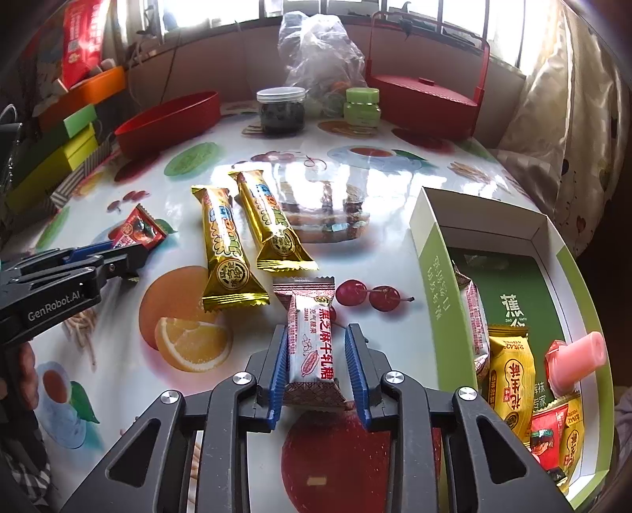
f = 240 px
1. How far is the white candy at [311, 351] from me, looking through this camera? Tell me briefly.
Looks like 100 mm.
2. dist the point at [456, 144] to the white candy at [311, 351]? Answer in a sentence.
They're about 396 mm apart.
3. Does the camera see the point at [257, 436] from a shorter distance than the box at [430, 252]? Reply YES or NO.
YES
4. How far off is the point at [177, 309] from whoever took this picture? Tell me briefly.
Maybe 139 mm.
